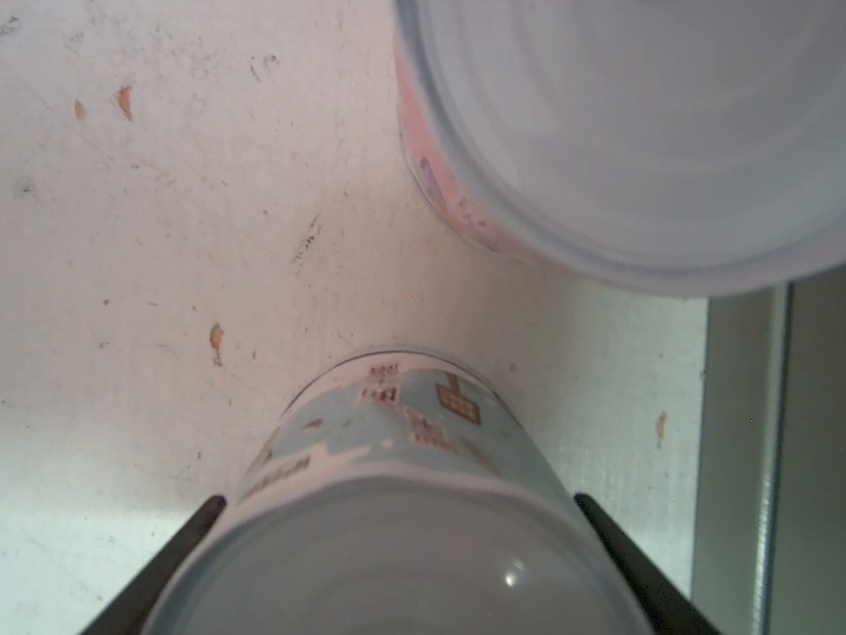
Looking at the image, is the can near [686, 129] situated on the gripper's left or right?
right
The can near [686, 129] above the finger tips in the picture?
yes
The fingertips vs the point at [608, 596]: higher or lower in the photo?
higher
